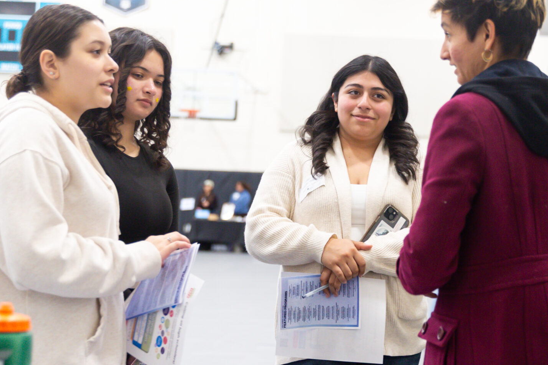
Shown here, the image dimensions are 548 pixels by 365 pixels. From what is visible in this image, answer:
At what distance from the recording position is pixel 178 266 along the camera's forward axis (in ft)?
5.19

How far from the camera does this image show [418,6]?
13.7m

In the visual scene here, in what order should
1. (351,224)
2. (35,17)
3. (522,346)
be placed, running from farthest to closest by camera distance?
(351,224), (35,17), (522,346)

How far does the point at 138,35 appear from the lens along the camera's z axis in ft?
6.60

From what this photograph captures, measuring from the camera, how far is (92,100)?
60.3 inches

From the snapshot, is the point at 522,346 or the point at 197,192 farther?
the point at 197,192

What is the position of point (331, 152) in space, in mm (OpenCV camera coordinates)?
(154, -79, 1952)

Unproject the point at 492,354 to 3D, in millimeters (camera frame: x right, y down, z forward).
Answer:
(366, 289, 1205)

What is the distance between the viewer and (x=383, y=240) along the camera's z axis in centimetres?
179

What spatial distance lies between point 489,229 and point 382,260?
22.4 inches

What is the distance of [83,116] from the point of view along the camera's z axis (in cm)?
200

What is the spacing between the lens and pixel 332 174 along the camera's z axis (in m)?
1.90

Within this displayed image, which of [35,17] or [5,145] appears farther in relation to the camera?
[35,17]

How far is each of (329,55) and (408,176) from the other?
12106mm

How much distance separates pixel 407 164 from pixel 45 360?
103 cm

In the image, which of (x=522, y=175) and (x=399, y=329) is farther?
(x=399, y=329)

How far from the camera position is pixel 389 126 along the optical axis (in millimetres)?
2026

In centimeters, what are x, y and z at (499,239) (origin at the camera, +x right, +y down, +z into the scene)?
(38, 10, 121)

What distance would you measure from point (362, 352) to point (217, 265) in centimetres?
910

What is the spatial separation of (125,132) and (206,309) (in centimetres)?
485

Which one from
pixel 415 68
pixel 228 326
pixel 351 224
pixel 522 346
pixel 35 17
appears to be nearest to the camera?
pixel 522 346

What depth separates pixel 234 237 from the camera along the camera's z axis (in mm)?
13450

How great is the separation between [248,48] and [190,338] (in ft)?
30.7
